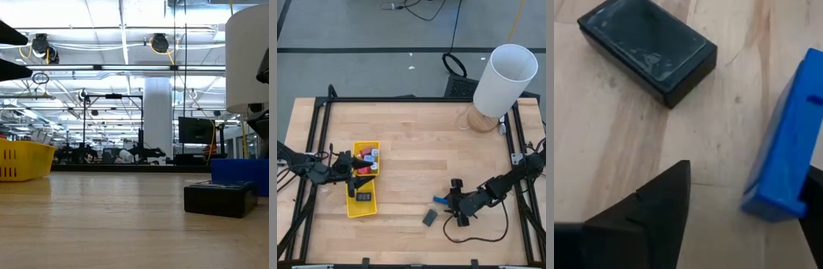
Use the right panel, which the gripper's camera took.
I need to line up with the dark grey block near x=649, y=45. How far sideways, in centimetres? 3.9 cm to the left
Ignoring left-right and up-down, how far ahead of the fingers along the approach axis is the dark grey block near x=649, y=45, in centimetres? 2.3 cm
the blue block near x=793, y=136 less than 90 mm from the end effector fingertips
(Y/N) Y
